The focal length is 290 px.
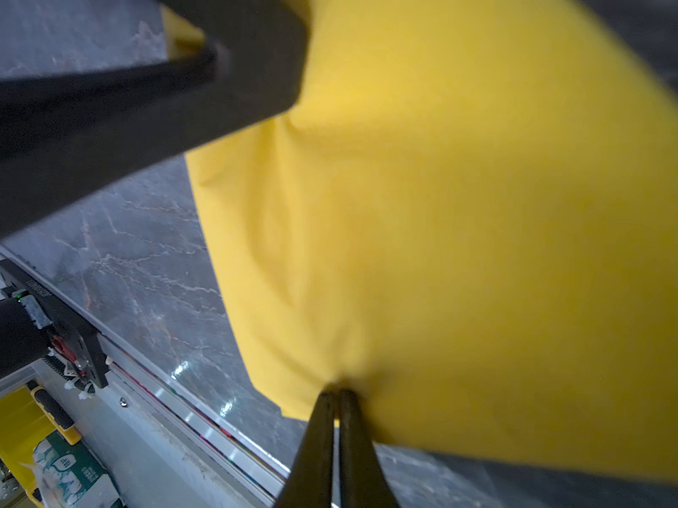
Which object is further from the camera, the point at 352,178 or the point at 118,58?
the point at 118,58

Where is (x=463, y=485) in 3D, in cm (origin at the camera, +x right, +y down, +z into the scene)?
(3.8, 6.7, 9.0)

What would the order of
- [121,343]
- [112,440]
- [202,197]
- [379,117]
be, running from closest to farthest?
[379,117] → [202,197] → [121,343] → [112,440]

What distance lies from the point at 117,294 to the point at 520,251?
0.717 feet

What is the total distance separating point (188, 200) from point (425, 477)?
0.124 meters

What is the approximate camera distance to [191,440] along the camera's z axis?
8.41 inches

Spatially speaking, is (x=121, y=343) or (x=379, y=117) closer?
(x=379, y=117)

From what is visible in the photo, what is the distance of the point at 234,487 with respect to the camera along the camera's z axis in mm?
196

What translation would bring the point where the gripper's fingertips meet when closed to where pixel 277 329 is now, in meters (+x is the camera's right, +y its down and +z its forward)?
(-0.019, -0.024, 0.001)

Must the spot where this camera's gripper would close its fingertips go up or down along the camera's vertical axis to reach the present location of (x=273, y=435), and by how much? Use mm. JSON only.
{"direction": "down", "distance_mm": 36}

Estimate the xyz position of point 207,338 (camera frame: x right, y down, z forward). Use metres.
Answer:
(-0.065, 0.039, 0.141)

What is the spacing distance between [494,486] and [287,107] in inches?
4.30

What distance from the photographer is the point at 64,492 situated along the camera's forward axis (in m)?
0.458

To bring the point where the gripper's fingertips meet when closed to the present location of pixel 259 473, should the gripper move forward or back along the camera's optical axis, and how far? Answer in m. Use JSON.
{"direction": "forward", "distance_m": 0.077}

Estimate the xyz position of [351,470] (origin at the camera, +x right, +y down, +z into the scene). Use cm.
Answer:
(0.3, 4.3, 6.2)

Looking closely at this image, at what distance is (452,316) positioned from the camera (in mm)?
67

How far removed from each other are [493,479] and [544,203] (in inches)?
2.98

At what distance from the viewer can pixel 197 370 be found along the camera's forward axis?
16.0 centimetres

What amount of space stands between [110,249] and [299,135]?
6.19 inches

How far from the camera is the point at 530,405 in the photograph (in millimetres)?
67

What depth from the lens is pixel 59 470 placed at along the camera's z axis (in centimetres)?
47.7

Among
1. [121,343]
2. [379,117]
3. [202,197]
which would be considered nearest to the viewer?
[379,117]

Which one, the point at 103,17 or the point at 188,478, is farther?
the point at 188,478

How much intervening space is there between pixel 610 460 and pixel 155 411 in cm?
27.4

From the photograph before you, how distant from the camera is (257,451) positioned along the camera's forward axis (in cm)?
16.3

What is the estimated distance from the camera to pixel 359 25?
0.164 feet

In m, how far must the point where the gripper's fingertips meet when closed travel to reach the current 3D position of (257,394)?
0.056
